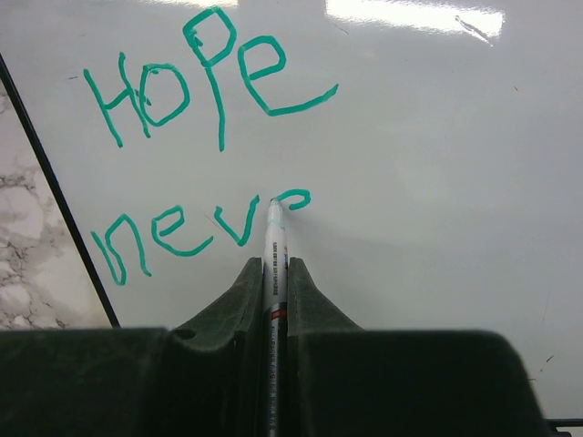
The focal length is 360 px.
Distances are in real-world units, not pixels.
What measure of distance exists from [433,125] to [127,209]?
0.166 metres

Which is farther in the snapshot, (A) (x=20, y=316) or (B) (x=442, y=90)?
(A) (x=20, y=316)

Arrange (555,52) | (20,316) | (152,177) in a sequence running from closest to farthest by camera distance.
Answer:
(555,52)
(152,177)
(20,316)

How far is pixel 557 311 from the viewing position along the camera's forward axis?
7.70 inches

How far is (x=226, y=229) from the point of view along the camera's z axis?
0.195 meters

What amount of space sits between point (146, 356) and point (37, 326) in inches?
16.14

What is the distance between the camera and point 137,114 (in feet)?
0.596

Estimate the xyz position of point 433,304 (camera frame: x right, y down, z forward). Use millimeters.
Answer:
(78, 47, 199)

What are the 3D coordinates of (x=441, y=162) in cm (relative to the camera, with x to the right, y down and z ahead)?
(7.1, -2.8, 17.1)

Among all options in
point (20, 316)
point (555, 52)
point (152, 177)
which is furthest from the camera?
point (20, 316)

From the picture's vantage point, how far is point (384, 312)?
0.204m

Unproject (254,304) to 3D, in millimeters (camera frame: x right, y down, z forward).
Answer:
(-11, 23, 99)

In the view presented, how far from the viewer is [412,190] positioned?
177 mm

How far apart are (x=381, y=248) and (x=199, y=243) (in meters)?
0.099

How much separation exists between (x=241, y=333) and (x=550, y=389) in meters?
0.227

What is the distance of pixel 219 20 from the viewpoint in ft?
0.531

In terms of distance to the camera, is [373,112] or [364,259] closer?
[373,112]

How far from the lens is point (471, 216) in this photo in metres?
0.179

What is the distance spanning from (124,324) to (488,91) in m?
0.238

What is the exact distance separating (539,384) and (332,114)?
8.05 inches

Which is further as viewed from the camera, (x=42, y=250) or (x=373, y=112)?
(x=42, y=250)

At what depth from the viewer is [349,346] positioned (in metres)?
0.036

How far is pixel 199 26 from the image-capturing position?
0.164 meters
